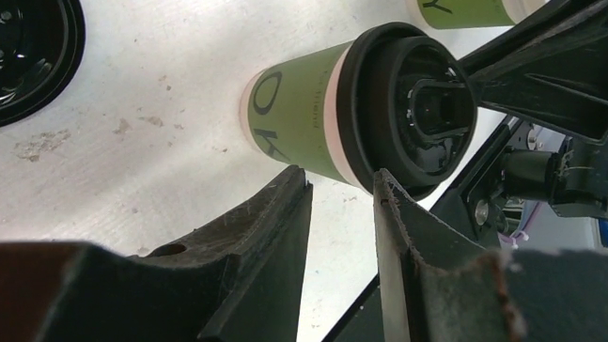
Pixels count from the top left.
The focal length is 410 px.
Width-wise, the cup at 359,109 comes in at 7.8 cm.
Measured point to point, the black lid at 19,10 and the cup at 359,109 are 15.5 cm apart.
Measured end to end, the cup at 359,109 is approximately 12.1 cm.
